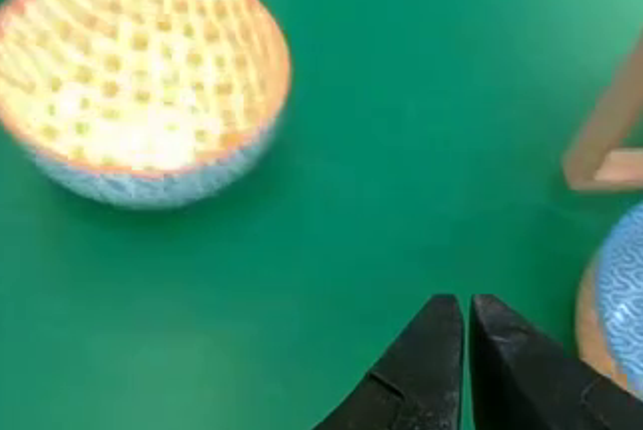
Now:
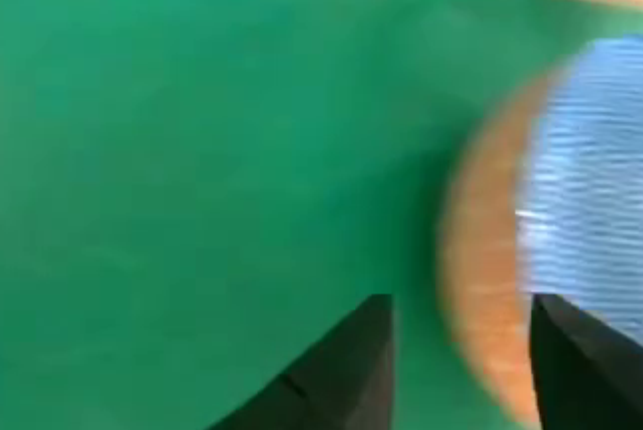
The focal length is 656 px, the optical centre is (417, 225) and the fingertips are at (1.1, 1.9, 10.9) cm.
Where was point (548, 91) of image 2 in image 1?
[610, 240]
